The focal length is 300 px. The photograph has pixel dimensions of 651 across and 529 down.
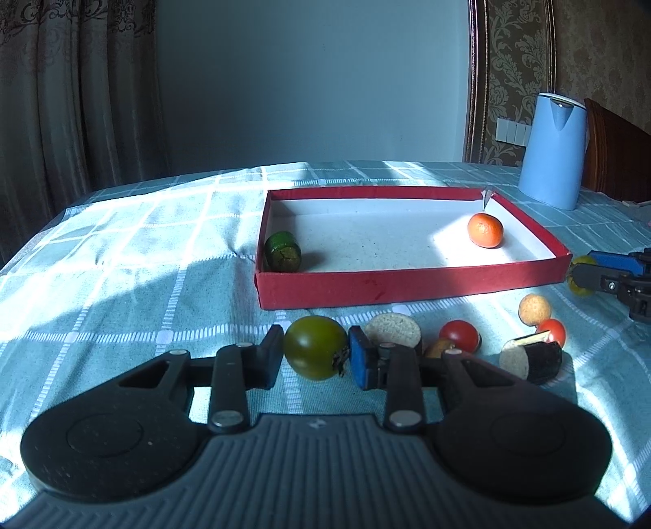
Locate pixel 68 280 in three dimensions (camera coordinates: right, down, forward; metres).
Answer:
(-0.269, 0.025, 0.245)

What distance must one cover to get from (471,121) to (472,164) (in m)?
0.340

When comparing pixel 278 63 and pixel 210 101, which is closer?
pixel 278 63

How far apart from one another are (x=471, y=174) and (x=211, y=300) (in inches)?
24.00

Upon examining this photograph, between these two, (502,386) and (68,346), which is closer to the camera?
(502,386)

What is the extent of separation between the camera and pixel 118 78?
0.777 metres

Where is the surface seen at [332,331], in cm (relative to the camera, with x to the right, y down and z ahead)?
(0.7, 3.4, 13.8)

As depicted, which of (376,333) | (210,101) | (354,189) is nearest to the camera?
(376,333)

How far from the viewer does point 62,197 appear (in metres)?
0.595

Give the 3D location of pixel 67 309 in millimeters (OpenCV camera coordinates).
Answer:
(-232, 48, 207)

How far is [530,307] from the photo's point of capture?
196 mm

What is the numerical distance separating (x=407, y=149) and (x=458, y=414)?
1181 mm

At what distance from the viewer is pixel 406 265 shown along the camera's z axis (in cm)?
27.8

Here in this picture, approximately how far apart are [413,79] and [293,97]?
0.462 m

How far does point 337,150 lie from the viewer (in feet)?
3.690

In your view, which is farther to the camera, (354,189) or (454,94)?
(454,94)

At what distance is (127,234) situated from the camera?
0.334m

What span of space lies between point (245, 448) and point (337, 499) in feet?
0.069

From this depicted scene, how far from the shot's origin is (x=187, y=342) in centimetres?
19.3

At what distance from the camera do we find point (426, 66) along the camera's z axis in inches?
36.09

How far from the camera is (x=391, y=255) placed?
292 mm

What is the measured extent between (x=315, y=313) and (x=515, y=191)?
53.8 centimetres

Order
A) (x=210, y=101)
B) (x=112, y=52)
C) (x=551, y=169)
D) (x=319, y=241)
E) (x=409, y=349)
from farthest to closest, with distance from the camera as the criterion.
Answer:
(x=210, y=101) > (x=112, y=52) > (x=551, y=169) > (x=319, y=241) > (x=409, y=349)
